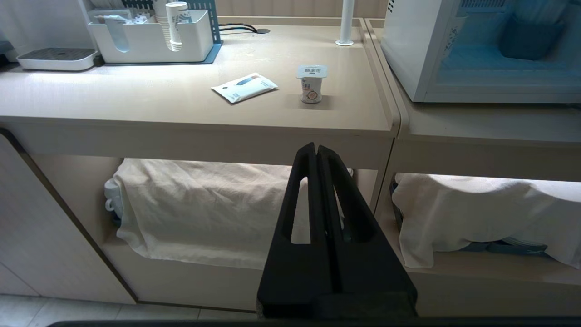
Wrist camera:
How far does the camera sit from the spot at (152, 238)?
The camera is 37.1 inches from the spot at (152, 238).

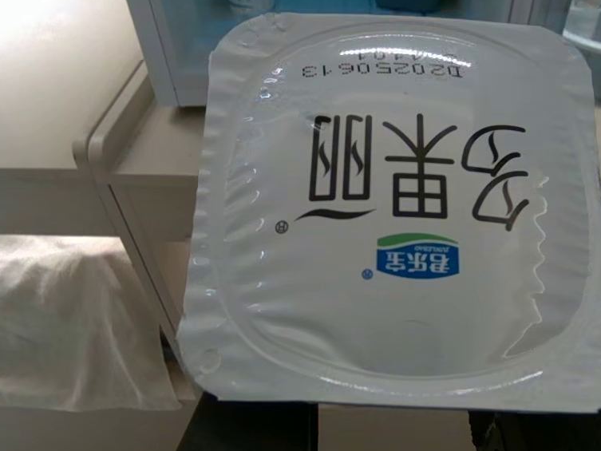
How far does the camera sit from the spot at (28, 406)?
The camera is 36.3 inches from the spot at (28, 406).

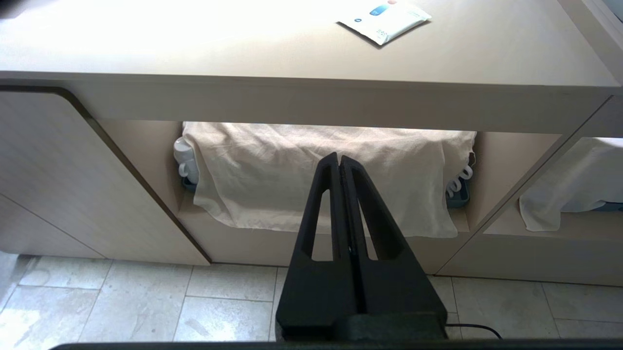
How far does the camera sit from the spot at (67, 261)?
The camera is 49.2 inches from the spot at (67, 261).

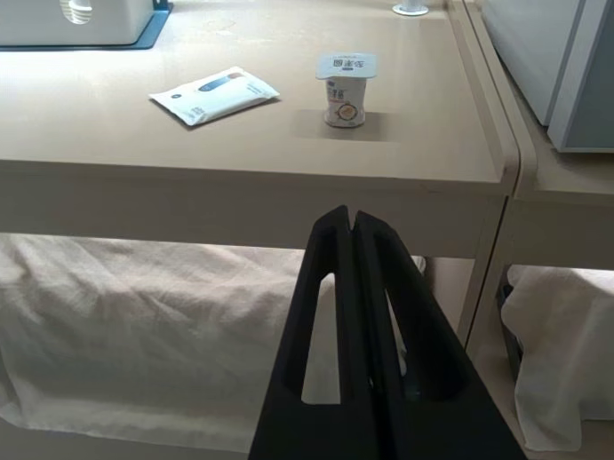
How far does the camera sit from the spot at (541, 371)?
The camera is 35.2 inches from the spot at (541, 371).

